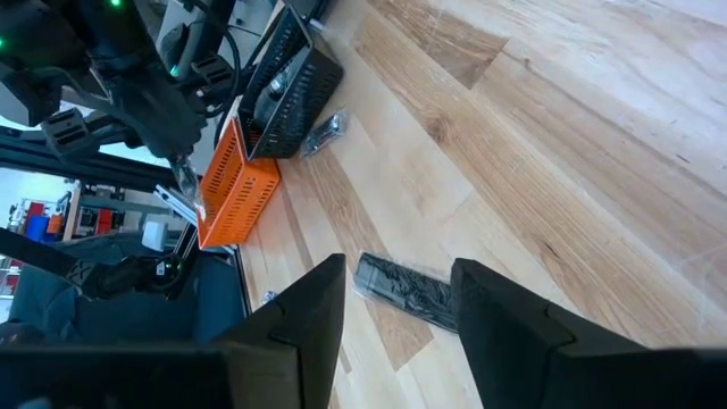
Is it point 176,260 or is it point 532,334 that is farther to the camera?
point 176,260

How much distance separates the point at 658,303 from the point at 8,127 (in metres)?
0.63

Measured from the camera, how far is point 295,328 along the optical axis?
62mm

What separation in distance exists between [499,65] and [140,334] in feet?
5.21

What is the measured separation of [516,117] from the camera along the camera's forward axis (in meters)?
0.23

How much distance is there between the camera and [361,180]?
1.121ft

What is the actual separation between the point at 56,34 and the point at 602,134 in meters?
0.35

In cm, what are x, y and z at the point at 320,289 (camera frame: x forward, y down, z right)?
(7.9, 1.8, -1.0)

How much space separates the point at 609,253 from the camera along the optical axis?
178mm

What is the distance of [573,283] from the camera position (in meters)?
0.19

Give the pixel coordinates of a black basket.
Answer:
(289, 78)

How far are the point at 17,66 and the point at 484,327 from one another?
31.3cm

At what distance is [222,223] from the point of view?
18.53 inches

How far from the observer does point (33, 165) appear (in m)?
0.46

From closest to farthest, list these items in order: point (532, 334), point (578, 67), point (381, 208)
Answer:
point (532, 334)
point (578, 67)
point (381, 208)

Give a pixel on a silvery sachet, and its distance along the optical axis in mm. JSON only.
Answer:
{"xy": [404, 289], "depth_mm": 273}

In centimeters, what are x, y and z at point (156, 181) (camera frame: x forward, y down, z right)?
(54.2, -3.7, -30.9)

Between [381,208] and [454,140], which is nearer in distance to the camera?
[454,140]

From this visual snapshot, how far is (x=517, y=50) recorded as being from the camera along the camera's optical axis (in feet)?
0.78
